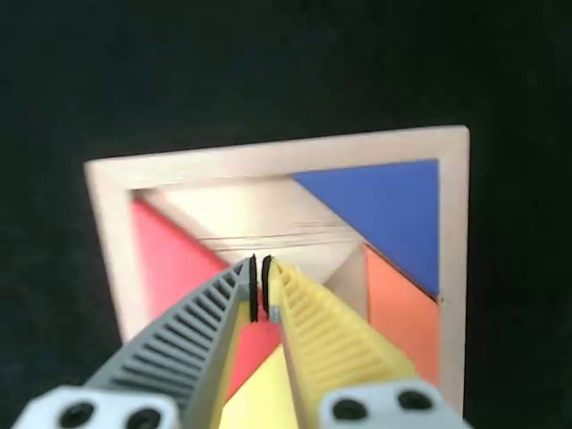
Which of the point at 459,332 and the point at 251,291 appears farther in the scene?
the point at 459,332

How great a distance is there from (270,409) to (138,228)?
82mm

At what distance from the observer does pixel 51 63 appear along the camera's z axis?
12.6 cm

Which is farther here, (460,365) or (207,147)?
(460,365)

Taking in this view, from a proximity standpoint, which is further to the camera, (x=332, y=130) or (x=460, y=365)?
(x=460, y=365)

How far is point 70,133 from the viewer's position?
5.18 inches

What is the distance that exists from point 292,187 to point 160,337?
0.219 ft

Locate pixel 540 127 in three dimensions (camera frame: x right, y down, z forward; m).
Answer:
(0.092, -0.028, 0.142)

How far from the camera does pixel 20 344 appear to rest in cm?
14.6

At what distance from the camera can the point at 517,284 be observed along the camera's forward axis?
0.508ft

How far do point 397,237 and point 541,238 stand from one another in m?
0.056

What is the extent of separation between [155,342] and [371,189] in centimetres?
8.4

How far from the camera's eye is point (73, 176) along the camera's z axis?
13.5 centimetres

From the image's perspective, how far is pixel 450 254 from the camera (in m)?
0.147

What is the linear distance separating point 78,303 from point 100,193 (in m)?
0.042

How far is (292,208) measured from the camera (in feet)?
0.462

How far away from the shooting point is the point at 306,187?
138 mm

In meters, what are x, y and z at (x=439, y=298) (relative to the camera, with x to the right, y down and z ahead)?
(0.060, 0.033, 0.151)

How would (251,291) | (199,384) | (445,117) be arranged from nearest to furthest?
(199,384), (251,291), (445,117)

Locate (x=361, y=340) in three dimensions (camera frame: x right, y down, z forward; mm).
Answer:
(19, 30, 93)

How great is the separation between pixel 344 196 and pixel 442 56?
5.5 cm

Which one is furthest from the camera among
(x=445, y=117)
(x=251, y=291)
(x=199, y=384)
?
(x=445, y=117)

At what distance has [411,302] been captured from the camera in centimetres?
15.0
